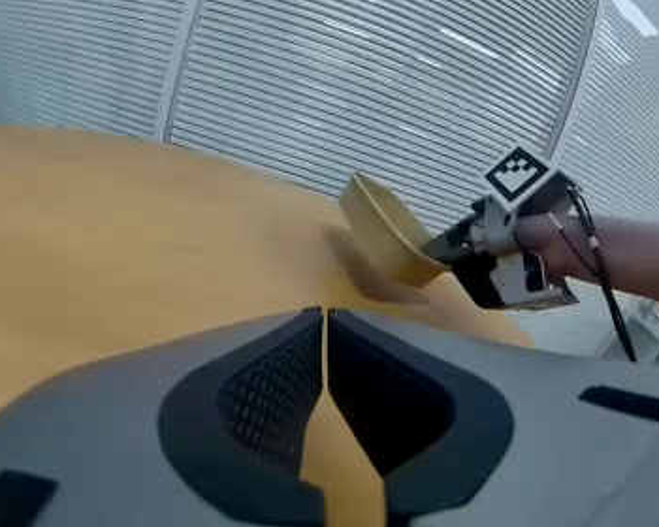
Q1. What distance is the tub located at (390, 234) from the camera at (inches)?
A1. 12.6 inches

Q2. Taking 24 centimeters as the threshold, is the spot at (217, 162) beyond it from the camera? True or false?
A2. true

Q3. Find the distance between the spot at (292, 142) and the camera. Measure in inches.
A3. 26.8 inches

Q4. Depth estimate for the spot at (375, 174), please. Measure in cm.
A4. 74.1 centimeters

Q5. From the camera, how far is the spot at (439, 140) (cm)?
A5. 70.0 centimeters

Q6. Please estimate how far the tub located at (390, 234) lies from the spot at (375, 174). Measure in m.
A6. 0.473 meters

